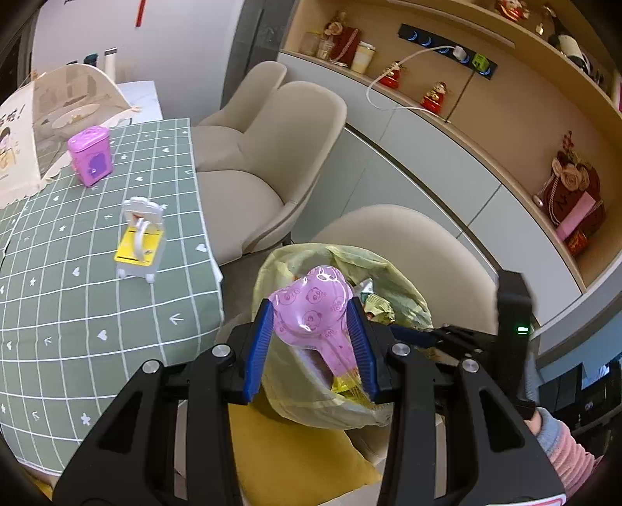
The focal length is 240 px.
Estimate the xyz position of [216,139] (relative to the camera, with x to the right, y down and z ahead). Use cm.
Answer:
(-46.6, -55.4, 105.7)

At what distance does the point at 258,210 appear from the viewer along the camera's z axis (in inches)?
34.26

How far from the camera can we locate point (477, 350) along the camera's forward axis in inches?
6.63

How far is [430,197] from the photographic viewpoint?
670 millimetres

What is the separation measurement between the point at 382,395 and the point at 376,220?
0.935 feet

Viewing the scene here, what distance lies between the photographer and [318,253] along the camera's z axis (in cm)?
28.6

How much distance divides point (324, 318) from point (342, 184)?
882 mm

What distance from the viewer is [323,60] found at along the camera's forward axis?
93.1cm

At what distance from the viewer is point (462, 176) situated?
56.0cm

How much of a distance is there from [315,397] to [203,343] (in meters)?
0.150

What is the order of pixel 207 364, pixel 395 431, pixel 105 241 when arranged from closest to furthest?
pixel 395 431, pixel 207 364, pixel 105 241

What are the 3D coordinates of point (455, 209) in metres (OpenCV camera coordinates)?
(0.442, -0.118, 0.612)

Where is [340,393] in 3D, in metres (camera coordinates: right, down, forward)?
(0.027, 0.123, 0.175)

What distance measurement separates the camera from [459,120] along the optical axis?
0.705 meters

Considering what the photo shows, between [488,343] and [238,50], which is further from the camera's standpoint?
[238,50]

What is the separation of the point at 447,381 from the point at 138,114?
845 mm

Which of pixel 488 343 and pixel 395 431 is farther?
pixel 488 343

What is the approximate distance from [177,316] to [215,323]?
0.154 feet

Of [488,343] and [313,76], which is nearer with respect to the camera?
[488,343]

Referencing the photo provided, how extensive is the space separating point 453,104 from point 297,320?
40.23 inches

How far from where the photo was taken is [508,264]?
506 mm

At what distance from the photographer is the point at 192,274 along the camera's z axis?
0.886 feet

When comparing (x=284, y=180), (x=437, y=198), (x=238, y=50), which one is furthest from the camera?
(x=238, y=50)
